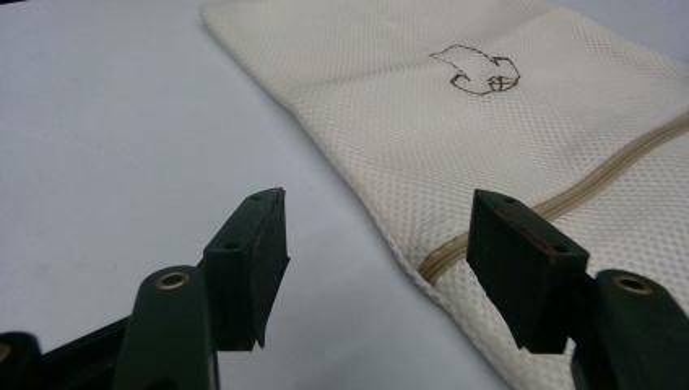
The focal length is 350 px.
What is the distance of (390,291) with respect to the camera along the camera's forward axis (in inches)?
6.31

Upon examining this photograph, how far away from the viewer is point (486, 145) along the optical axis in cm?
22.5

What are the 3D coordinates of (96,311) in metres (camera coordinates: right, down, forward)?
(-0.105, 0.049, 0.148)

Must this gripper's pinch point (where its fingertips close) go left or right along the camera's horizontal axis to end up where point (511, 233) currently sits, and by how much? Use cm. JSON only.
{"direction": "right", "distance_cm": 3.0}

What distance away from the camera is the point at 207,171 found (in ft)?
0.658

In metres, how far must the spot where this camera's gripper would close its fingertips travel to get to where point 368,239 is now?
0.065

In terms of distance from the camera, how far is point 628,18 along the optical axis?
35.6cm

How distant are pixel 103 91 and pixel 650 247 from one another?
342 millimetres

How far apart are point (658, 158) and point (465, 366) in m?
0.190

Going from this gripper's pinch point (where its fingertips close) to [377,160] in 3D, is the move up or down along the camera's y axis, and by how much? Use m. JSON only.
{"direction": "up", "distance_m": 0.028}

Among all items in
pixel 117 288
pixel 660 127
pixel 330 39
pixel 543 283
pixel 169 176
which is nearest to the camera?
pixel 543 283

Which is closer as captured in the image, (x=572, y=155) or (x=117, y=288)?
(x=117, y=288)

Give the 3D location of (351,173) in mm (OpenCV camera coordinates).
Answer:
(4, -13, 202)

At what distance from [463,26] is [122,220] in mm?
306

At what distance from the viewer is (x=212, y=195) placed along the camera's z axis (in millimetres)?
190

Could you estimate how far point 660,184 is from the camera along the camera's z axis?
0.672ft

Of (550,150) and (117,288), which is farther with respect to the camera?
(550,150)

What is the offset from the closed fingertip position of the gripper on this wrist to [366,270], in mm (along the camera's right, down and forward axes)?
(1, 28, 53)

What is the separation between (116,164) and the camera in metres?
0.201

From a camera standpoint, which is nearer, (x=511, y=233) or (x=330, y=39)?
(x=511, y=233)

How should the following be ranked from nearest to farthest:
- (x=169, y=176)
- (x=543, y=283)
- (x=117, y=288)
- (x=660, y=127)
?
(x=543, y=283)
(x=117, y=288)
(x=169, y=176)
(x=660, y=127)

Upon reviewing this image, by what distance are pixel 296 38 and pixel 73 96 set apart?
16.9 centimetres

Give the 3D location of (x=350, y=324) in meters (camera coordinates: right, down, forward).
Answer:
(0.002, 0.055, 0.150)

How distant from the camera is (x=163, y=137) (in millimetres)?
217

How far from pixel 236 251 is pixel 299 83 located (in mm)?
207

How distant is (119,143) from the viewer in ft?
0.693

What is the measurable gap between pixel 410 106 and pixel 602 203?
0.424 ft
